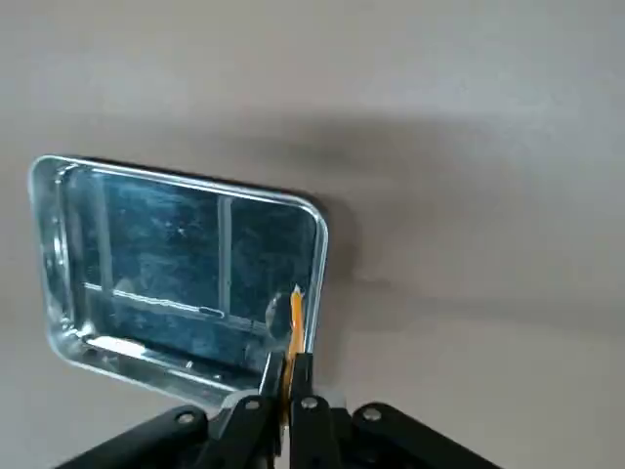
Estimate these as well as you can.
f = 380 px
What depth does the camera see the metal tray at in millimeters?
338

